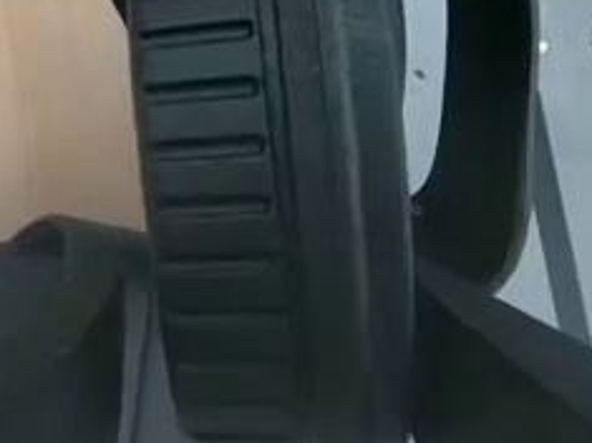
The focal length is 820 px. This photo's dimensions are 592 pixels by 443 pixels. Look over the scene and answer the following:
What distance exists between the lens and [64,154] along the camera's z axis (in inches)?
11.01

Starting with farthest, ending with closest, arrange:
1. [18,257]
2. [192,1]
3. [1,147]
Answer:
[1,147]
[18,257]
[192,1]

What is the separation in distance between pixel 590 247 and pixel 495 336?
1.745 meters

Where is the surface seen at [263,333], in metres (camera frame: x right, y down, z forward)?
(-0.004, 0.012, 0.090)

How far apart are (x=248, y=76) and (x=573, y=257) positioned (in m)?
1.720

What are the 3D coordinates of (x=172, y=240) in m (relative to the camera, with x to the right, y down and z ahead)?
(-0.014, 0.002, 0.088)

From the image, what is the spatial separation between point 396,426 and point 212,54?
0.046 metres

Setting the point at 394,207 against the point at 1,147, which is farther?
the point at 1,147

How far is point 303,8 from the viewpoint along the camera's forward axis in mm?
83

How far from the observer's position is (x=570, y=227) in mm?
1719

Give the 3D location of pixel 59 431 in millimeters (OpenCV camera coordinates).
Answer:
(-20, 18, 68)

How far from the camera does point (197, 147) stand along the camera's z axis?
0.281 ft

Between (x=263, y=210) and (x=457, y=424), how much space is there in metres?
0.031

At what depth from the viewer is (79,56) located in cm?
28.4

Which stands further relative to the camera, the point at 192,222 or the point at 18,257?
the point at 18,257

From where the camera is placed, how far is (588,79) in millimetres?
1788

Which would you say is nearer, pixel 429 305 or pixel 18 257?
pixel 429 305

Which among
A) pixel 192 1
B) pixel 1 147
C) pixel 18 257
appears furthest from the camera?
pixel 1 147

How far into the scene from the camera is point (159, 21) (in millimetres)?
85

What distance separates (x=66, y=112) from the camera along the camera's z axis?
0.922 feet

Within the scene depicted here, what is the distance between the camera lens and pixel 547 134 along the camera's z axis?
1.723 metres
